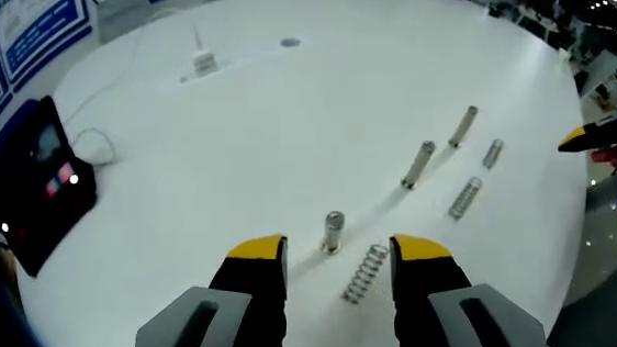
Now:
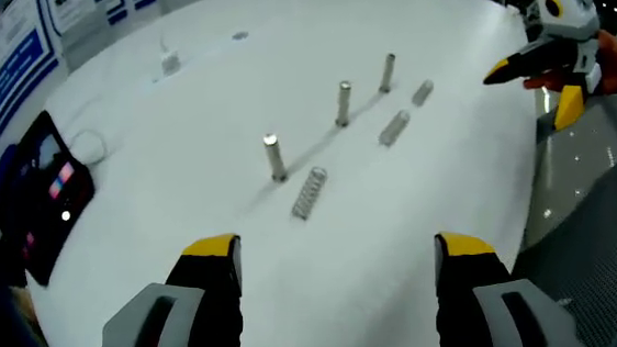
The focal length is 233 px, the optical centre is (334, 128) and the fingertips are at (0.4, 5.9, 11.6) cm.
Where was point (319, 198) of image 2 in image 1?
[376, 278]
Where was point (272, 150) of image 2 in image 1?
[332, 223]
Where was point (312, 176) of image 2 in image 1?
[370, 254]
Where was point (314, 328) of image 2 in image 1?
out of view
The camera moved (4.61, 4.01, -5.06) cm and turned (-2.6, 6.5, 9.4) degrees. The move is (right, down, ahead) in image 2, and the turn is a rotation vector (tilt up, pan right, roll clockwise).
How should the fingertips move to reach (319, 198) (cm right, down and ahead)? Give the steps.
Same point in image 1: (376, 278)
Lens distortion: too large to triangulate
Depth ≈ 21.0 cm
Right of the camera ≈ -1.4 cm
Down from the camera ≈ 6.5 cm
Offset = (right, down, depth) - fingertips = (-1.4, 6.5, 21.0) - (0.4, 5.9, 11.6) = (-1.8, 0.6, 9.4) cm
Would closing now pinch that exact spot? no
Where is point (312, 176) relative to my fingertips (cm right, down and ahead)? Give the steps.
Same point in image 1: (370, 254)
Lens distortion: too large to triangulate
Depth ≈ 22.5 cm
Right of the camera = (x - centre x) × depth / focal length = (312 - 334) × 22.5 / 233 = -2.1 cm
Down from the camera = (y - centre y) × depth / focal length = (176 - 128) × 22.5 / 233 = 4.6 cm
Offset = (right, down, depth) - fingertips = (-2.1, 4.6, 22.5) - (0.4, 5.9, 11.6) = (-2.5, -1.3, 10.9) cm
Would closing now pinch that exact spot? no
